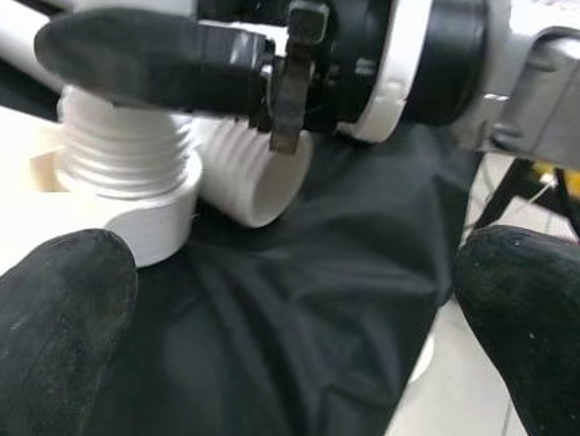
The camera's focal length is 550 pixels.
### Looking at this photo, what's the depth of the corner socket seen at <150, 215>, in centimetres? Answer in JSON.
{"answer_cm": 19.8}

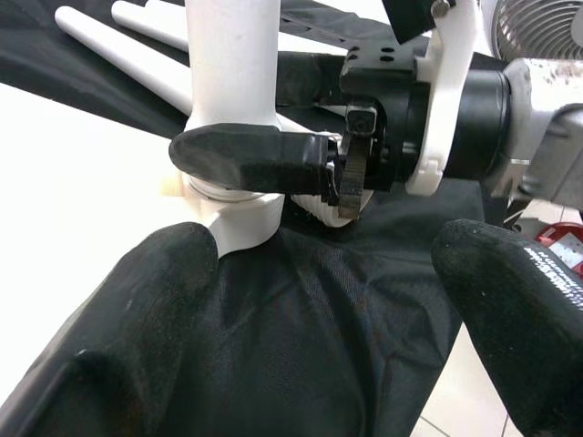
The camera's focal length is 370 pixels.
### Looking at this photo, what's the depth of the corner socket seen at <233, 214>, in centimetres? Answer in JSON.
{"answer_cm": 17.9}

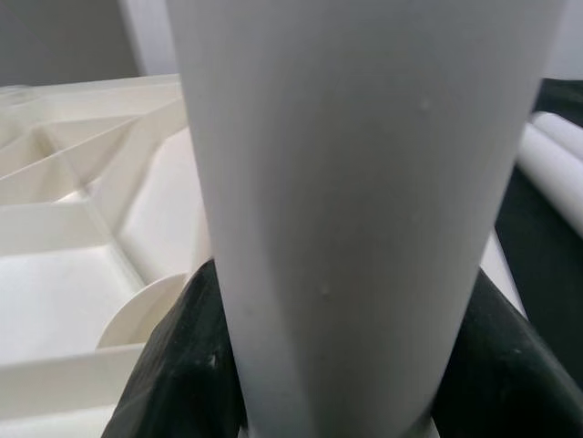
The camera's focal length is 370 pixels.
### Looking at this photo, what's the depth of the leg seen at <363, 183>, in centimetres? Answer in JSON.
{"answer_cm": 4.9}

